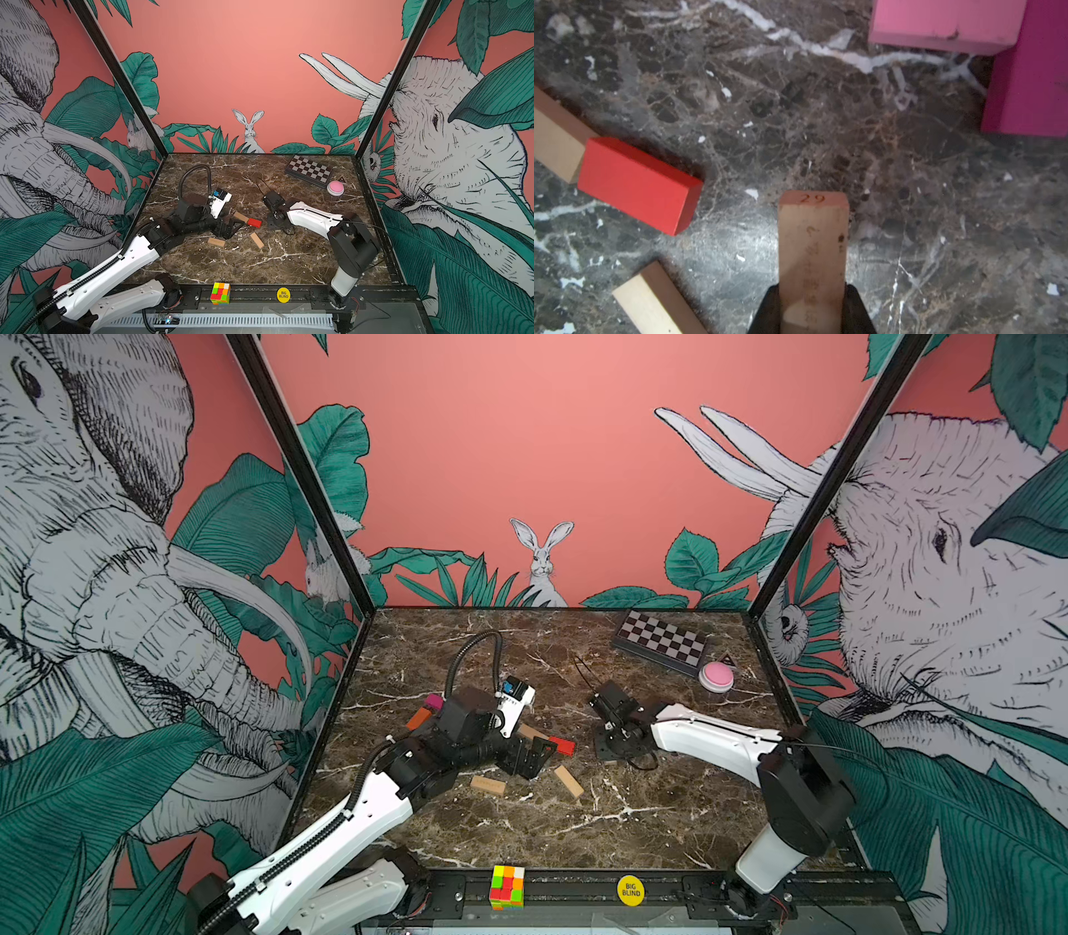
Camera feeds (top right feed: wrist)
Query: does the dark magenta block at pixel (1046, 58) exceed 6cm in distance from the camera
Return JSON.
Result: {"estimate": true}
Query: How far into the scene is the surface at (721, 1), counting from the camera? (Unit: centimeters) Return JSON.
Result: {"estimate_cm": 11.7}
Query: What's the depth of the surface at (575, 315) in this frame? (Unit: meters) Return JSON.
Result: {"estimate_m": 0.162}
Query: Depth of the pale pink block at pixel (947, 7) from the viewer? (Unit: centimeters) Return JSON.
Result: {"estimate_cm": 9.2}
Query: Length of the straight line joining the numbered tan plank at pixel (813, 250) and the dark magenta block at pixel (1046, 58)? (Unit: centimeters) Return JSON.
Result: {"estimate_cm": 12.2}
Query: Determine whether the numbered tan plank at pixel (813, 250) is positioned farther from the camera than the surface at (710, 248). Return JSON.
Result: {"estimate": false}
